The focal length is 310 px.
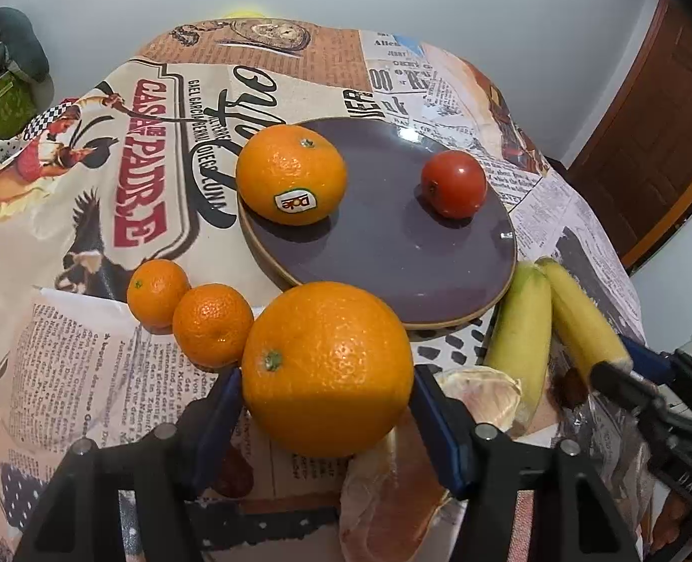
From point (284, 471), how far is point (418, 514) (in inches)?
2.27

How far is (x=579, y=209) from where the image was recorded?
29.9 cm

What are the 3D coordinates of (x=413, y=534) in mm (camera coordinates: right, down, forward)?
(27, 93, 83)

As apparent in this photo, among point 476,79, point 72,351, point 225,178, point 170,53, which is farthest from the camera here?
point 476,79

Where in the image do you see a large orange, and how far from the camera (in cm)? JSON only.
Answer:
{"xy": [326, 369], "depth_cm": 8.8}

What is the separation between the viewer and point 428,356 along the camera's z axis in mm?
155

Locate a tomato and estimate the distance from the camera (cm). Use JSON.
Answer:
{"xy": [453, 184], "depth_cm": 18.9}

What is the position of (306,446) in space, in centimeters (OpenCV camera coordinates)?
(-1.2, 5.4, 9.0)

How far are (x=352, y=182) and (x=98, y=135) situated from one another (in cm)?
23.3

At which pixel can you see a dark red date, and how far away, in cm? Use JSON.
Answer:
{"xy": [231, 475], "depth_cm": 9.4}

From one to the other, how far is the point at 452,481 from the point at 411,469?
43 mm

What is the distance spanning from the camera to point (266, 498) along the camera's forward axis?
10.1 cm

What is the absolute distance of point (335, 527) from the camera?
0.098 metres

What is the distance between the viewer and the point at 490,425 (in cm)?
7.4

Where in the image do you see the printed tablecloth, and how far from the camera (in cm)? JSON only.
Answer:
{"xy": [76, 369], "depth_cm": 10.4}

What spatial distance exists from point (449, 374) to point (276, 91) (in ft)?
1.135

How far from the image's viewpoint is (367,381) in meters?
0.088

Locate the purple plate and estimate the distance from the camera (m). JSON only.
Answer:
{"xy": [392, 264], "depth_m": 0.182}

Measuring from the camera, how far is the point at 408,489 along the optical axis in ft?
0.310

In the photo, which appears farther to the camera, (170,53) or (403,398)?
(170,53)

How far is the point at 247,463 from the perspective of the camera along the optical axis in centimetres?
10.4

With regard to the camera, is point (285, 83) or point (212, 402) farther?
point (285, 83)
